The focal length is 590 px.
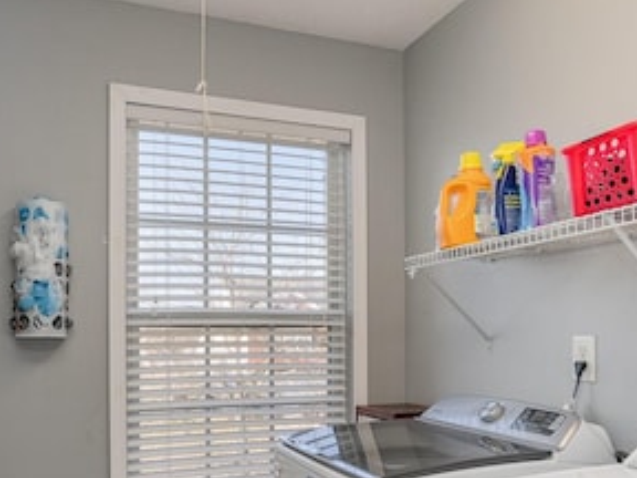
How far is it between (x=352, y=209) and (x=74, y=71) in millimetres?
1224

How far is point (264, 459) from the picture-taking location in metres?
2.35

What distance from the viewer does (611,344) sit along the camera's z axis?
1.64 metres

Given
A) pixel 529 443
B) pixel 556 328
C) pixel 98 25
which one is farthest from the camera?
pixel 98 25

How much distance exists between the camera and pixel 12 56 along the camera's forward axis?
2227 mm

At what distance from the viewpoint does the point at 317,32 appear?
2658 mm

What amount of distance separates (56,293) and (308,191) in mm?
1129

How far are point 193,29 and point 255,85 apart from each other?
0.31m

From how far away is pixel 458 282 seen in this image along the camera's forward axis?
7.55 feet

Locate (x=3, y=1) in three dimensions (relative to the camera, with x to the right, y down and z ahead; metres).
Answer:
(-1.14, -0.84, 2.24)

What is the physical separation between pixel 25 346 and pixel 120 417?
428 millimetres

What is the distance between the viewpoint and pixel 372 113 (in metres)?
2.75

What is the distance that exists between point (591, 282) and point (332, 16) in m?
1.48

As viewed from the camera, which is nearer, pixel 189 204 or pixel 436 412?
pixel 436 412

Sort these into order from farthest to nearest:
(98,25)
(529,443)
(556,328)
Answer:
(98,25) > (556,328) > (529,443)

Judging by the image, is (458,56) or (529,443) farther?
(458,56)

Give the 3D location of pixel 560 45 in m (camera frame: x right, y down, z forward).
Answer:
(0.74, -0.57, 1.95)

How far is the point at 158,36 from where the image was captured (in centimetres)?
243

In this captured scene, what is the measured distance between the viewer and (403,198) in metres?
2.74

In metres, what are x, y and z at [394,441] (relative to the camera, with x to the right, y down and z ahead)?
(0.21, 0.57, 1.58)

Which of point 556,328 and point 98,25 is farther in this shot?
point 98,25

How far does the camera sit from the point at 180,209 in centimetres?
240

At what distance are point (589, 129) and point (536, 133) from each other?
21 cm
